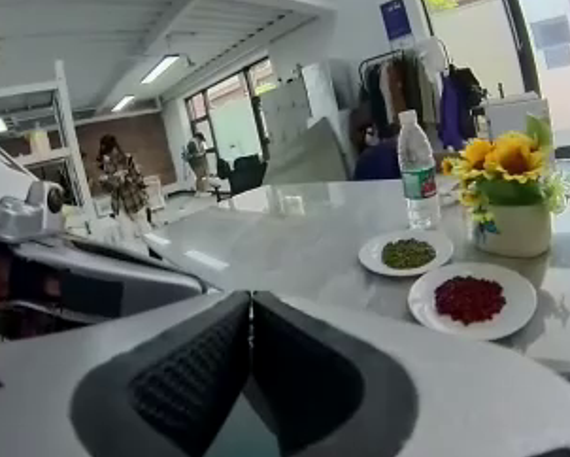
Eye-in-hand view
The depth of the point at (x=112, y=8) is 204.9 cm.
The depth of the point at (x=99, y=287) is 12.6 cm.
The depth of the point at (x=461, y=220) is 54.6 cm.
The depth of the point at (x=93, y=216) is 156.4 cm.
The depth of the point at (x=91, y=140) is 459.4 cm.
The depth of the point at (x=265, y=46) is 398.0 cm.
